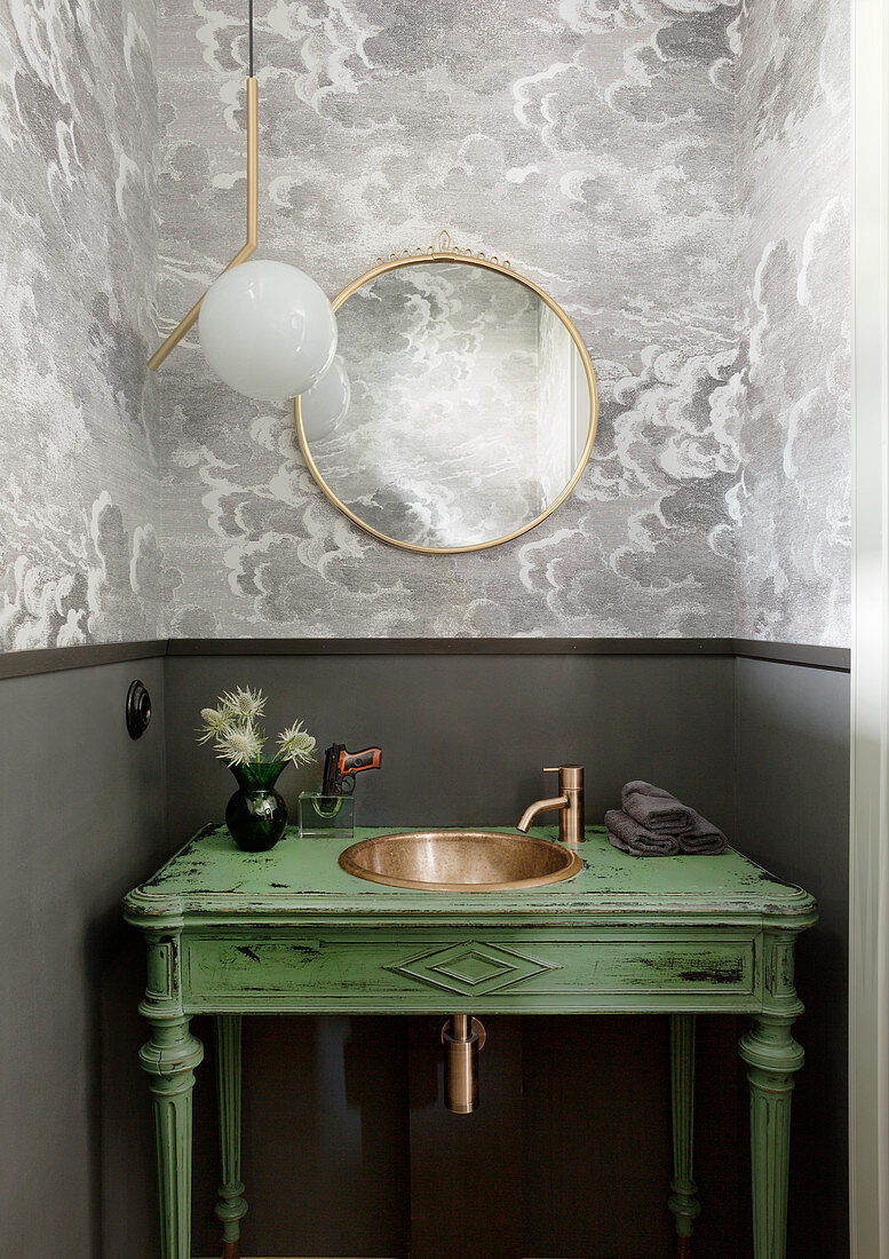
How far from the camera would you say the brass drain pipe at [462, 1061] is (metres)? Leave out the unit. 1.770
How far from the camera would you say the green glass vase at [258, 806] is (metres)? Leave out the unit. 1.822
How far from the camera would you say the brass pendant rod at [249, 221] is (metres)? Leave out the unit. 1.765
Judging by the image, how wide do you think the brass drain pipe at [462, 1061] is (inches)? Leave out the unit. 2.0
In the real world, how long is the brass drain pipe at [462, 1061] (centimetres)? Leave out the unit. 15.2
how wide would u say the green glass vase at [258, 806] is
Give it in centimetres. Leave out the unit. 9.5
